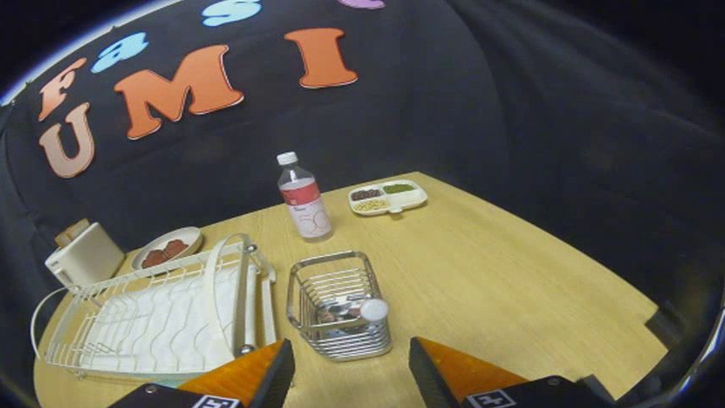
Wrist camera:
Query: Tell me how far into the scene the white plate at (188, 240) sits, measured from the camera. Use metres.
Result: Somewhere near 0.557 metres.
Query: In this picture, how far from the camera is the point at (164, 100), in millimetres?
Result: I'd say 553 millimetres.
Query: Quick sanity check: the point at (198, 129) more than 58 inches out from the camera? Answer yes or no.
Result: no
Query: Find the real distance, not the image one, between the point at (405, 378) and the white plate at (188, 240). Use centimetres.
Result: I get 57.7 centimetres.
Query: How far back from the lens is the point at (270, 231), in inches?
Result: Around 21.6 inches.
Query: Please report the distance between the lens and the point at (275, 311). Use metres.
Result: It's 0.327 metres away.
